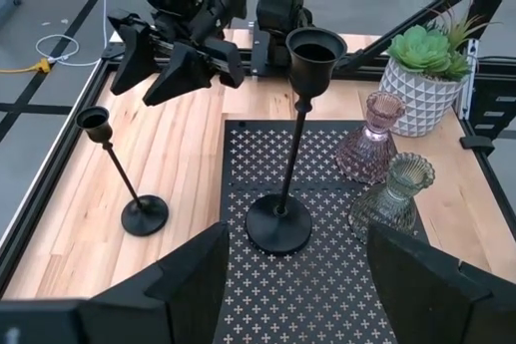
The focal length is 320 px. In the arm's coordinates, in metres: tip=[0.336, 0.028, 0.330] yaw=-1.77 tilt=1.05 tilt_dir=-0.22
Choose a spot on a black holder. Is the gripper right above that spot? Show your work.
Black holder: pixel (145, 212)
Where the gripper would land: below the picture
Offset right in the picture ≈ -0.192 m
Offset up in the picture ≈ 0.220 m
Picture right, in the arm's axes = (cos(yaw), sin(yaw)) = (cos(-1.77), sin(-1.77)) = (-0.198, -0.980)
Picture up, in the arm's axes = (-sin(yaw), cos(yaw)) = (0.980, -0.198)
Move = offset right * picture right + offset up * picture up = -0.192 * (-0.198, -0.980) + 0.220 * (0.980, -0.198) = (0.254, 0.145) m
Goal = tip + move = (0.336, 0.028) + (0.254, 0.145) = (0.590, 0.173) m
Distance to move = sqrt(0.254^2 + 0.145^2) = 0.292 m
Lined up (within 0.02 m)? 0.292 >= 0.02, so no
